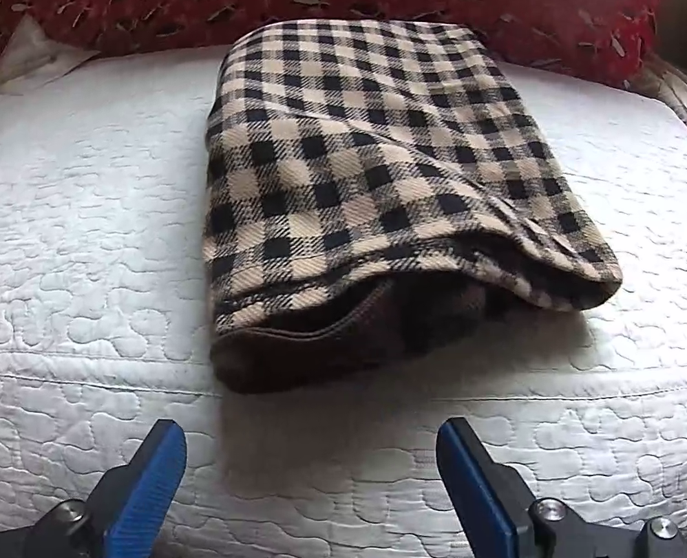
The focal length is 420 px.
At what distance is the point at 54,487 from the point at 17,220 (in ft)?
0.69

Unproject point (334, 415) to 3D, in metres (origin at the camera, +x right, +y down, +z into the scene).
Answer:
(-0.004, 0.066, 0.200)

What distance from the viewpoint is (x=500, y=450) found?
193mm

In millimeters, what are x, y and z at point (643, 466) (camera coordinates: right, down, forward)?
(182, 105, 188)

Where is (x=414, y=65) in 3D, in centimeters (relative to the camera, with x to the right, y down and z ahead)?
(5.6, -16.6, 29.8)

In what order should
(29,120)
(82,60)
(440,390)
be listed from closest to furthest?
(440,390), (29,120), (82,60)

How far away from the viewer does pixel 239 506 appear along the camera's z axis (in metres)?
0.17

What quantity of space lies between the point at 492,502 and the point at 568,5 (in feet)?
2.28

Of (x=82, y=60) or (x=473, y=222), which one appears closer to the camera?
(x=473, y=222)

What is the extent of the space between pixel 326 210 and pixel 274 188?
2.8 cm

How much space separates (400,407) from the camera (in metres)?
0.20

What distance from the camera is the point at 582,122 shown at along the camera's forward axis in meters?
0.40

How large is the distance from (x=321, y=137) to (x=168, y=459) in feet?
0.55

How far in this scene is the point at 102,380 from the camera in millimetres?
192

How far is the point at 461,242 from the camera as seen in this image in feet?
0.54

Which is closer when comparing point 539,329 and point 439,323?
point 439,323

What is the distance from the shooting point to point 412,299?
158 mm

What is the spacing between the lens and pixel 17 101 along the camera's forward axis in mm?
438

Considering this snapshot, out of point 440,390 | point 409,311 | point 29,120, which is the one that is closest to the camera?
point 409,311

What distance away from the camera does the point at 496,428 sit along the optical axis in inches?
7.85

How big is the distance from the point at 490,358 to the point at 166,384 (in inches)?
6.77

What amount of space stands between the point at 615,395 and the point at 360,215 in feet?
0.60

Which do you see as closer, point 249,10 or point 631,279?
point 631,279
